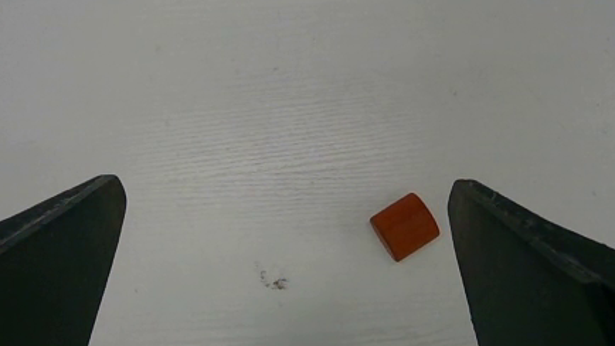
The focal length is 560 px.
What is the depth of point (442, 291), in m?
0.319
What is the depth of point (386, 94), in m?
0.341
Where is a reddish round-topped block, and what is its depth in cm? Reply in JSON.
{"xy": [405, 226], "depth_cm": 30.8}
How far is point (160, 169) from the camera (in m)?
0.336
